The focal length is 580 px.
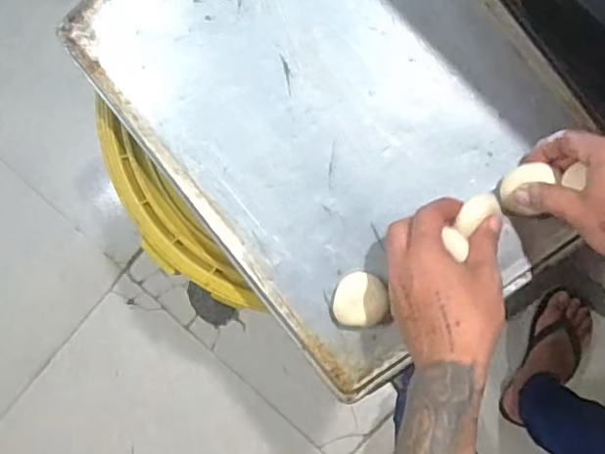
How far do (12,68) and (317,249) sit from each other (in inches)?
34.79

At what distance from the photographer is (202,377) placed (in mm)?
1171

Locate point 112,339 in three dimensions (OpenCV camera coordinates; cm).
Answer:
(-38.6, 22.7, 117.1)

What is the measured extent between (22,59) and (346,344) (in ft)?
3.058

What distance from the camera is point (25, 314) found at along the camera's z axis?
1.226 meters

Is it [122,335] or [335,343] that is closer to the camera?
[335,343]

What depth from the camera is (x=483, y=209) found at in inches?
18.38

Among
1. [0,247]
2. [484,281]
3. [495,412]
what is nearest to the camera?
[484,281]

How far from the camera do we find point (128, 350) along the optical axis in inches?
46.25

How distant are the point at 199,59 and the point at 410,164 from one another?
8.57 inches

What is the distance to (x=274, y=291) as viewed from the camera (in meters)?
0.548

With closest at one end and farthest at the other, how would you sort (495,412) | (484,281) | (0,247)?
1. (484,281)
2. (495,412)
3. (0,247)

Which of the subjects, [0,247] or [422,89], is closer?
[422,89]

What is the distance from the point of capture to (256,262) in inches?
21.53

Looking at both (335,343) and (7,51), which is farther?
(7,51)

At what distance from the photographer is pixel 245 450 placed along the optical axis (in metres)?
1.191

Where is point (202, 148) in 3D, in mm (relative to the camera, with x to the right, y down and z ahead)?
(-94, -74, 542)

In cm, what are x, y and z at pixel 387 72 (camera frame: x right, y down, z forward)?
(7.5, -13.7, 51.4)

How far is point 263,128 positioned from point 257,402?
2.581 feet

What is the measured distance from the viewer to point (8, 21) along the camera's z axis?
1.104 meters

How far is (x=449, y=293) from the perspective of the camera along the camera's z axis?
409mm

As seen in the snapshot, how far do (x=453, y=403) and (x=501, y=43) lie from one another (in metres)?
0.306

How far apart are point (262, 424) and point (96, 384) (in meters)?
0.353
